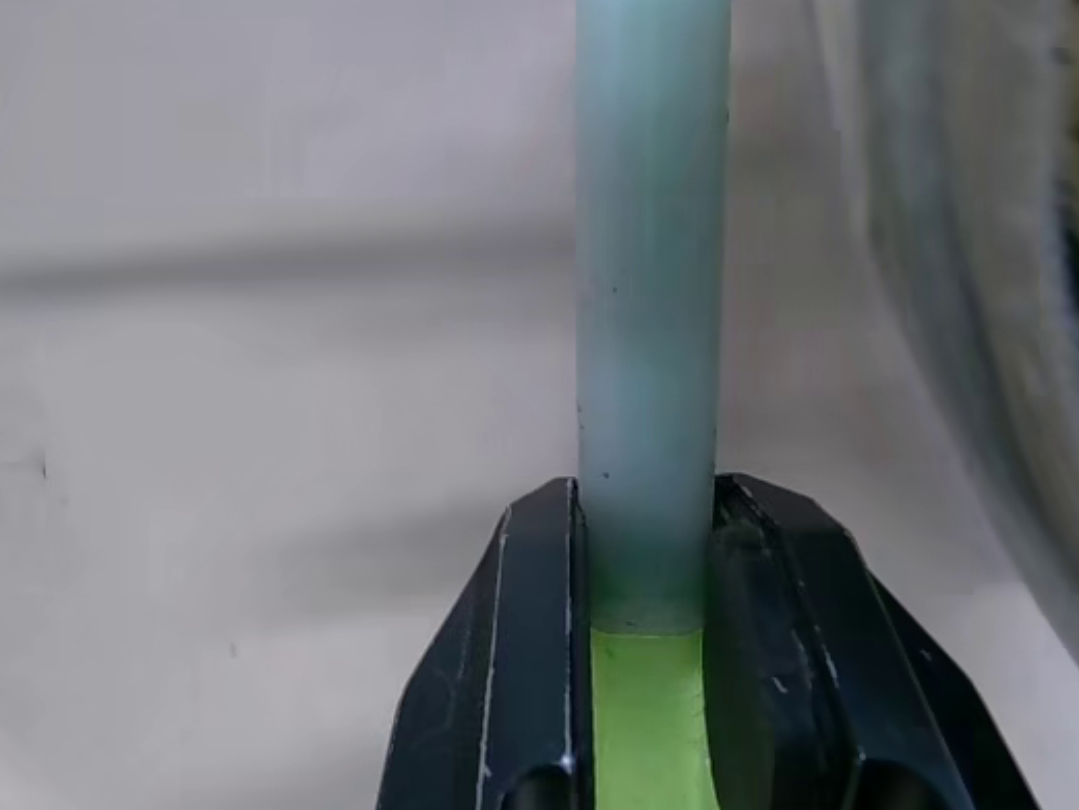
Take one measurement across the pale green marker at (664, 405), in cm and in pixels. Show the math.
Actual size: about 1.4 cm
Edges: (578, 405), (715, 405)
Size in the image = 715 - 578 = 137 px
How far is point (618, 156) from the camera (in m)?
0.074
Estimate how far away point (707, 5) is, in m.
0.070
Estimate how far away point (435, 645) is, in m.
0.067
